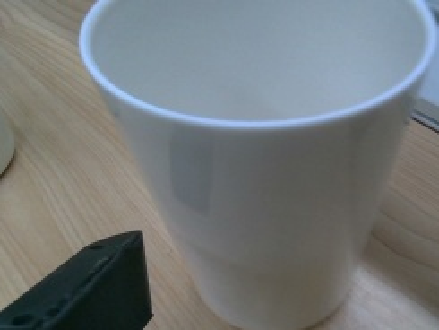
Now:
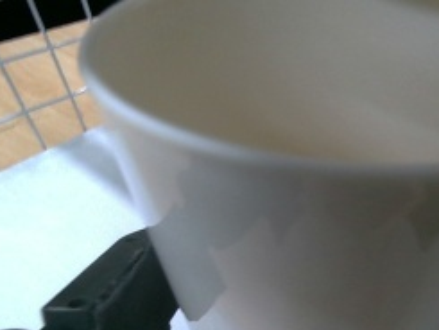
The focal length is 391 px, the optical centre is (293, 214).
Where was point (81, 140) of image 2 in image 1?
out of view
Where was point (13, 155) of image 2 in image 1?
out of view
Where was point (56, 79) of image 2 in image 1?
out of view
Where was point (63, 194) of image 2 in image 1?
out of view
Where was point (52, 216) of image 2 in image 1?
out of view
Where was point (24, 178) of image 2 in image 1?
out of view
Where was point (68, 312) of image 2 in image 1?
on the gripper
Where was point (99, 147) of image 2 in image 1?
out of view
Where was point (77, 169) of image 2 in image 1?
out of view
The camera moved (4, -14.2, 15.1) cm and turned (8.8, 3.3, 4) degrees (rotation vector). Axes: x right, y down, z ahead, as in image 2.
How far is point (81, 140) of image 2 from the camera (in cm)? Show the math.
In image 1: out of view, so can't triangulate
Depth by eye ≈ 22.1 cm
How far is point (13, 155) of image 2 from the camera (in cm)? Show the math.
In image 1: out of view, so can't triangulate
Depth by eye ≈ 23.8 cm
